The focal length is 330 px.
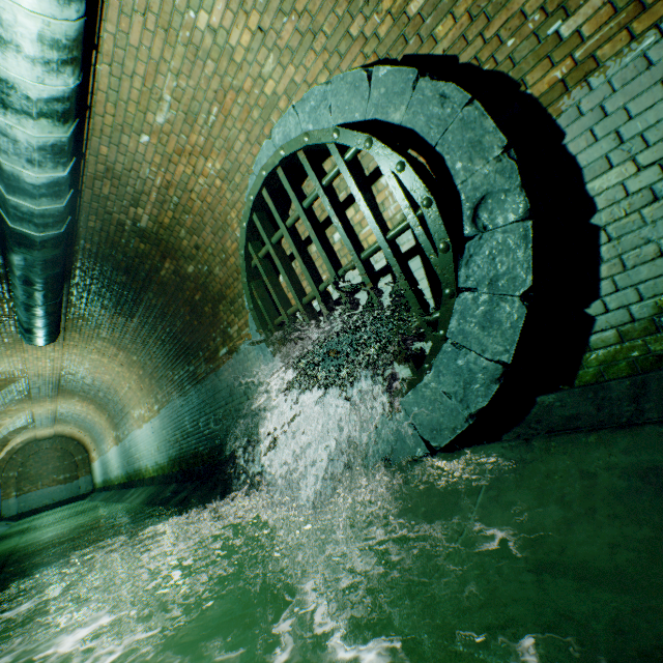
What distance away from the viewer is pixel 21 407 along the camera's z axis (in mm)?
14023

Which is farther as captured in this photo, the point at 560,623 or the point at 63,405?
the point at 63,405

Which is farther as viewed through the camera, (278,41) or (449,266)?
(278,41)

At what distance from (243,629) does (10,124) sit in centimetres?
407

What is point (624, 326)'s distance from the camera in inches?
73.4

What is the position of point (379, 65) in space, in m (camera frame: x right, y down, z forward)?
(0.40, -2.19, 2.73)

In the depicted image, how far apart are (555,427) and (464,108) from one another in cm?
211

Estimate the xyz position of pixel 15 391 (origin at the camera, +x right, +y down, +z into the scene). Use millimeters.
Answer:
(-10964, 2064, 11484)

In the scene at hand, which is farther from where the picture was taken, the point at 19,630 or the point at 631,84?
the point at 19,630

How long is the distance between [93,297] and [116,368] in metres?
3.98

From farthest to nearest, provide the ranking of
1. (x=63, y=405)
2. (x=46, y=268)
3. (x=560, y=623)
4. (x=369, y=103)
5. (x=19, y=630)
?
(x=63, y=405) > (x=46, y=268) > (x=19, y=630) > (x=369, y=103) > (x=560, y=623)

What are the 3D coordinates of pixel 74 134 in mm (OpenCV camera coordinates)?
(-2430, -1863, 3129)

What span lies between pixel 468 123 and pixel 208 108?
9.40 ft

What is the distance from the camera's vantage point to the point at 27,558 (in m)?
6.33

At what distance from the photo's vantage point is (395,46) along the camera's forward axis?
261cm

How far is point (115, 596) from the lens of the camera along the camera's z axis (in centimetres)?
293

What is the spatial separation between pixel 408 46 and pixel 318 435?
11.5 feet

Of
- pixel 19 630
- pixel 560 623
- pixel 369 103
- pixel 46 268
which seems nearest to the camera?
pixel 560 623

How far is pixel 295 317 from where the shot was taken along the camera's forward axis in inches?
146

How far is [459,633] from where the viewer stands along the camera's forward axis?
3.84ft

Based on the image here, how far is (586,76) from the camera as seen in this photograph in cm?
190

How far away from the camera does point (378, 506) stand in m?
2.44

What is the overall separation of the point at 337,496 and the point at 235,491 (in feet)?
7.96
